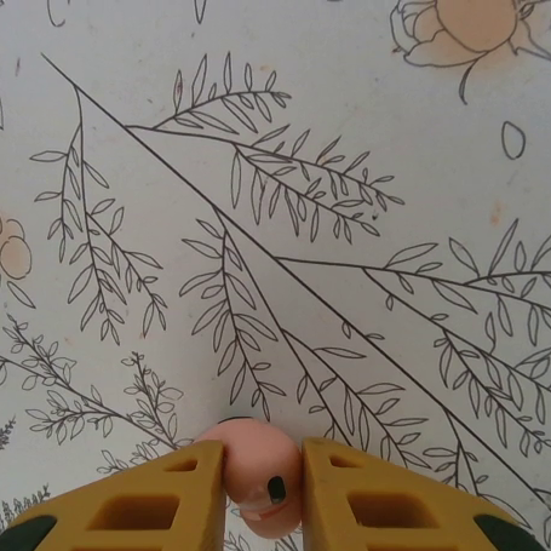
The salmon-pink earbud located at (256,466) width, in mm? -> 15 millimeters
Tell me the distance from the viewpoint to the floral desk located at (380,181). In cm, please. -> 8.4 centimeters
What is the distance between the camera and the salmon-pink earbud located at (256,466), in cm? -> 8.4 centimeters
